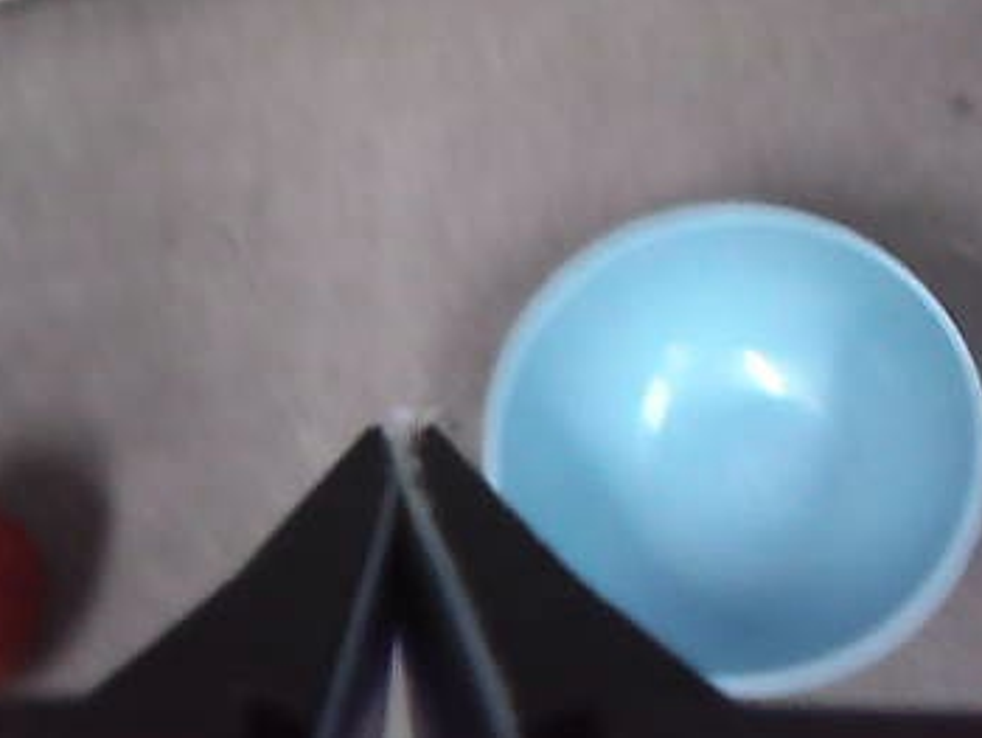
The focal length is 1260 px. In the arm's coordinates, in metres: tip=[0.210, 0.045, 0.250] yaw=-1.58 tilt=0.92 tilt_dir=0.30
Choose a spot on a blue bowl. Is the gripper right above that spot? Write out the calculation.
Blue bowl: pixel (736, 413)
Spot straight below the gripper: (746, 722)
Offset right in the picture ≈ 0.009 m
Offset up in the picture ≈ 0.077 m
Picture right, in the arm's axes = (cos(yaw), sin(yaw)) = (cos(-1.58), sin(-1.58)) = (-0.009, -1.000)
Picture up, in the arm's axes = (-sin(yaw), cos(yaw)) = (1.000, -0.009)
Move = offset right · picture right + offset up · picture up = 0.009 · (-0.009, -1.000) + 0.077 · (1.000, -0.009) = (0.077, -0.010) m
New position = tip + move = (0.210, 0.045) + (0.077, -0.010) = (0.287, 0.035) m
Length of the move = √(0.077² + (-0.010)²) = 0.078 m
Lined up (within 0.02 m)? 0.078 ≥ 0.02, so no
